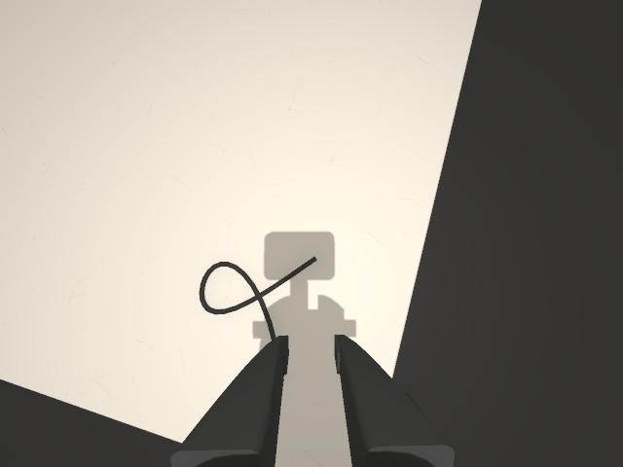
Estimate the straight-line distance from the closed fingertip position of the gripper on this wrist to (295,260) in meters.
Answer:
0.230

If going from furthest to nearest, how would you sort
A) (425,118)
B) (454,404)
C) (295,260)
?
(454,404), (425,118), (295,260)

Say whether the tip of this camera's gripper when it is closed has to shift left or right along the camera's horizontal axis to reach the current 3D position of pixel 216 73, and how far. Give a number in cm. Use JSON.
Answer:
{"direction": "left", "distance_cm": 15.1}

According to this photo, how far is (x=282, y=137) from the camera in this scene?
39.5 centimetres

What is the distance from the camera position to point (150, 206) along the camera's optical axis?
1.255 ft

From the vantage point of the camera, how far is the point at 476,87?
3.709ft

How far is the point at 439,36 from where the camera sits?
16.40 inches

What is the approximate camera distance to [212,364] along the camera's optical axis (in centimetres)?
34.8

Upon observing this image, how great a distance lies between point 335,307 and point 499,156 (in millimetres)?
1128

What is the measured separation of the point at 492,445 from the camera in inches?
36.31

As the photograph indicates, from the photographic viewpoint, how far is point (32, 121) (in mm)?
407

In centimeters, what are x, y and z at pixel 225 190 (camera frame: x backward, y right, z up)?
(-38.4, -12.8, 6.4)

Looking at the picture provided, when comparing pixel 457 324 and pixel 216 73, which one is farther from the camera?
pixel 457 324

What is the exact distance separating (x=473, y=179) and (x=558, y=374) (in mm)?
785

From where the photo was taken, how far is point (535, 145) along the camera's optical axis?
1.086m

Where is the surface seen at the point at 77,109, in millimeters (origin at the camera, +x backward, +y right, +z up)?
(-408, -368, 195)

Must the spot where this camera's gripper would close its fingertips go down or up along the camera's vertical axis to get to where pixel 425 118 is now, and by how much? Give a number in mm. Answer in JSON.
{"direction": "up", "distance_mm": 235}

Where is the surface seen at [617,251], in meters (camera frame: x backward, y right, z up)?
(-1.015, 1.197, -0.070)

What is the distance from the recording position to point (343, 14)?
0.426 metres

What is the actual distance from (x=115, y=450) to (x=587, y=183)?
2.090 m

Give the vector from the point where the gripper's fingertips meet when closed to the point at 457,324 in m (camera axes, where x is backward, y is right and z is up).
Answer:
(-0.846, 0.552, -0.286)

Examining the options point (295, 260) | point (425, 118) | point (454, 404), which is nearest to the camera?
point (295, 260)

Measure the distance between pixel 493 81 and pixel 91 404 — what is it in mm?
1611

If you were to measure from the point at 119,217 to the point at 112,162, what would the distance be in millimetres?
87

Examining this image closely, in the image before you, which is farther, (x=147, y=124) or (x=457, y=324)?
(x=457, y=324)

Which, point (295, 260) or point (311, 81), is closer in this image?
point (295, 260)

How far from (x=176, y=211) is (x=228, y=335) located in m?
0.192
